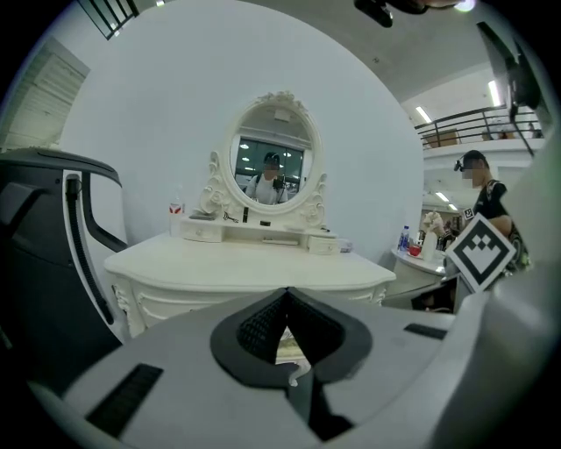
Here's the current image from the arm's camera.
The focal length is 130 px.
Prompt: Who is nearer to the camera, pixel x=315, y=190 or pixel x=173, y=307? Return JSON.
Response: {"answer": "pixel x=173, y=307"}

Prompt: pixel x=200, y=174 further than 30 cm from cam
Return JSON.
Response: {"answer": true}

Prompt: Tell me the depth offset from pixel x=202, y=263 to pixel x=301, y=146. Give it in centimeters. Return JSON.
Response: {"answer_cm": 33.3}

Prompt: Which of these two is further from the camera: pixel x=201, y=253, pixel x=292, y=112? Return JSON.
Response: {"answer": "pixel x=292, y=112"}

